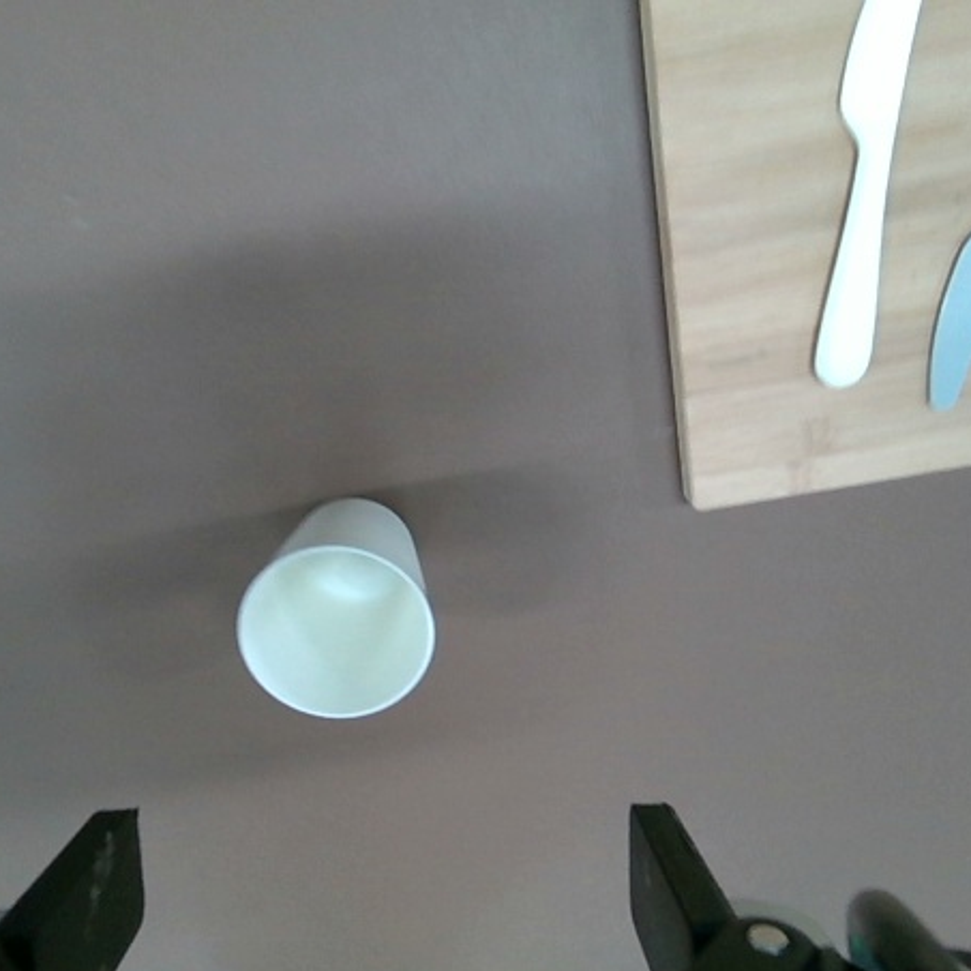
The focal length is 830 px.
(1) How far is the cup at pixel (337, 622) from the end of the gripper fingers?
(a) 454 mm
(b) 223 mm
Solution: (b) 223 mm
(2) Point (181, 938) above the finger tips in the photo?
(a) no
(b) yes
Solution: (a) no
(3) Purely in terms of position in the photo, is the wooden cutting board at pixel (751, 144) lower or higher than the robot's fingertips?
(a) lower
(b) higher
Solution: (b) higher
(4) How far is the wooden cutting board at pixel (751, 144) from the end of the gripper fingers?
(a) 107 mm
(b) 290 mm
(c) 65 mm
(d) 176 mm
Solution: (b) 290 mm
